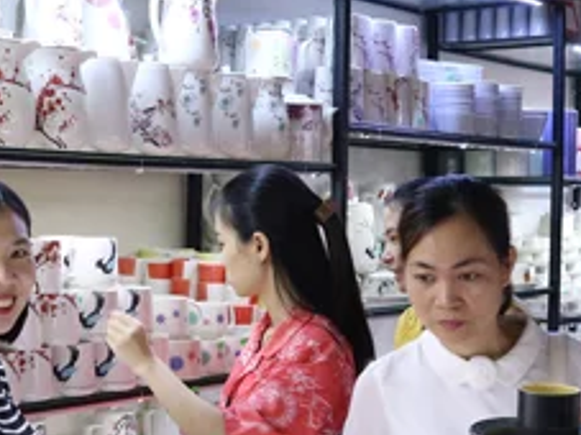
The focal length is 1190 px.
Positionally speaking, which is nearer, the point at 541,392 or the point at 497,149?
the point at 541,392

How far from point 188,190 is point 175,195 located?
0.12ft

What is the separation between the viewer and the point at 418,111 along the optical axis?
3436 millimetres

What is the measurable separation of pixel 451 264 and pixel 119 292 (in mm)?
814

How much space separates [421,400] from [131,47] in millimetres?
1088

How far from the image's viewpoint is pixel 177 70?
2.55 metres

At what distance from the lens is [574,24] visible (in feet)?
13.9

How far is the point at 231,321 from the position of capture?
2.71 m

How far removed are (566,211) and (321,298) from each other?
251 centimetres

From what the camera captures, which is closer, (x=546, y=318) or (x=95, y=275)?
(x=95, y=275)

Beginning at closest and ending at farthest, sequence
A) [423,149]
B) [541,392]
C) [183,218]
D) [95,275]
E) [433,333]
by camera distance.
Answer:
[541,392] → [433,333] → [95,275] → [183,218] → [423,149]

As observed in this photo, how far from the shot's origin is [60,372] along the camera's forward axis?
230 centimetres

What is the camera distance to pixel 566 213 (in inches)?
177

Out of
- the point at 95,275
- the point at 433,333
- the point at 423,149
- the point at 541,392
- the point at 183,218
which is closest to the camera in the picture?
the point at 541,392

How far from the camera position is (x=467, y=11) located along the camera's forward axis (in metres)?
4.16

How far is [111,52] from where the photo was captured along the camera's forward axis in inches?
97.4

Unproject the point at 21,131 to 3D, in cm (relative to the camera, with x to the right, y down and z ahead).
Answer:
(-50, -16, 219)

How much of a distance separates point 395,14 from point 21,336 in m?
2.23

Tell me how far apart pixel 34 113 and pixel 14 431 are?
73cm

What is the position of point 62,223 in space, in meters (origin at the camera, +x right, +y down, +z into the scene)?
(-0.54, 0.02, 2.80)

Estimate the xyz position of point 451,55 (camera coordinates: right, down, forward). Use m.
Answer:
(0.57, -0.58, 4.35)

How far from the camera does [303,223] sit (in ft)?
7.52

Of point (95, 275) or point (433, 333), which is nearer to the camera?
point (433, 333)
